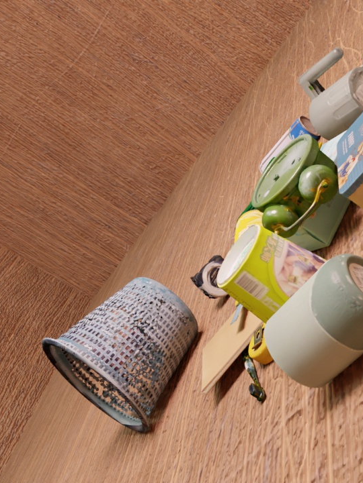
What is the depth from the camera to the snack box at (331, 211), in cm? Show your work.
Edges: (339, 136), (304, 248)
Real size parallel to the image plane ≈ 16.1 cm
Size in the image = sqrt((339 - 304)^2 + (248 - 136)^2) = 117 px
Focal length ≈ 620 px
Depth = focal length * real size / size in the image = 620 * 16.1 / 117 = 85.3 cm
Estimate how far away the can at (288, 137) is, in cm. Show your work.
Edges: (259, 166), (315, 132)
Real size parallel to the image plane ≈ 12.9 cm
Size in the image = sqrt((315 - 259)^2 + (166 - 132)^2) = 66 px
Depth = focal length * real size / size in the image = 620 * 12.9 / 66 = 121.2 cm
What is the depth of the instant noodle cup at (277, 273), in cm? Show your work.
Edges: (291, 242), (243, 307)
Real size parallel to the image plane ≈ 8.9 cm
Size in the image = sqrt((291 - 243)^2 + (307 - 242)^2) = 81 px
Depth = focal length * real size / size in the image = 620 * 8.9 / 81 = 68.1 cm
